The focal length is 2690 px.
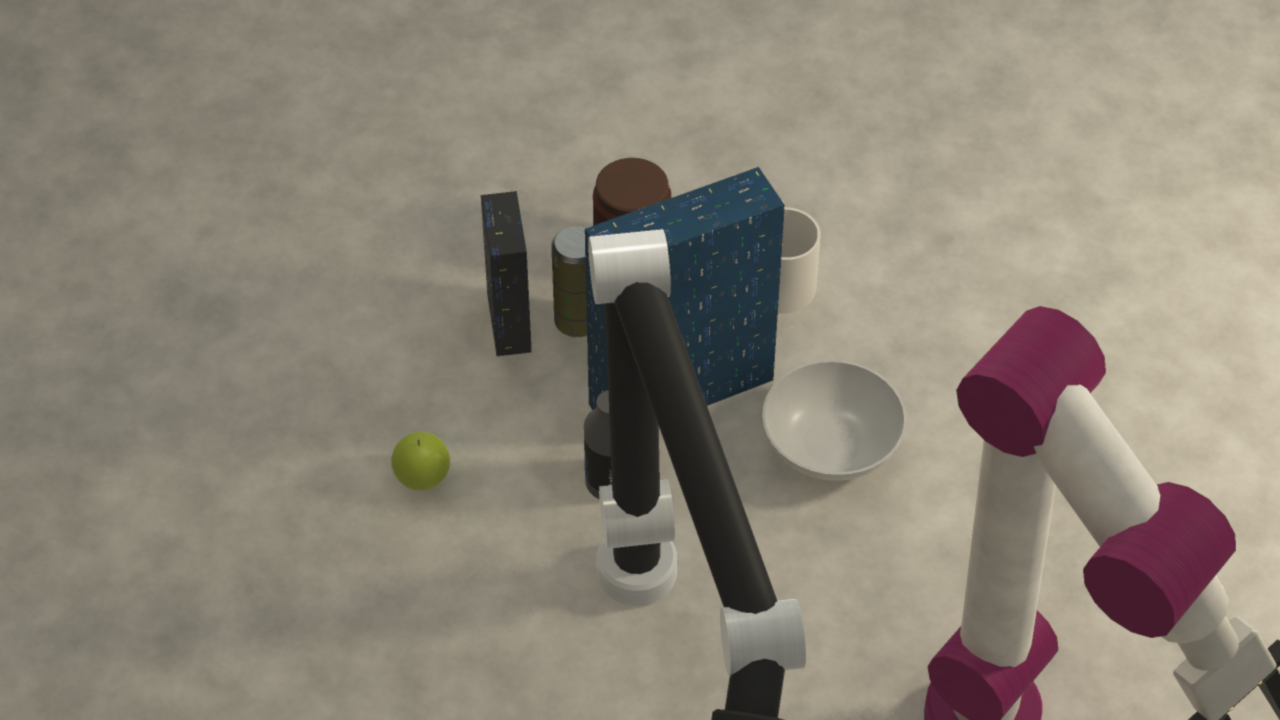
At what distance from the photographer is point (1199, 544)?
7.131 feet

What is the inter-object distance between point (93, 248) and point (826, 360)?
2.783 feet

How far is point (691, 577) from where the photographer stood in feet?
9.136

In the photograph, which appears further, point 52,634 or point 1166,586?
point 52,634

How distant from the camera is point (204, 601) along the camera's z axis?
276.6 cm

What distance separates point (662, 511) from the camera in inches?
105.27

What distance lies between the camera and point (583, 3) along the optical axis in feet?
10.867

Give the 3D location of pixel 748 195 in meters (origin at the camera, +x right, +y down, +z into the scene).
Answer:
(0.110, -0.167, 2.726)

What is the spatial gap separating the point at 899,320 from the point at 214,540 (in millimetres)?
791

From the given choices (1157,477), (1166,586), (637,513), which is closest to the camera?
(1166,586)

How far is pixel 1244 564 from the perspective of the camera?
2795 mm

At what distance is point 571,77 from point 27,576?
90.7cm

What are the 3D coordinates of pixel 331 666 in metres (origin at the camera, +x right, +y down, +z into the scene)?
(-0.311, 0.309, 2.717)

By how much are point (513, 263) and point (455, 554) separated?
1.027 feet

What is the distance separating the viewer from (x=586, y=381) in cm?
294.5

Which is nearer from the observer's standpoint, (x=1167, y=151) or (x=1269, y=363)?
(x=1269, y=363)

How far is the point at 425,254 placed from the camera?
305.9cm

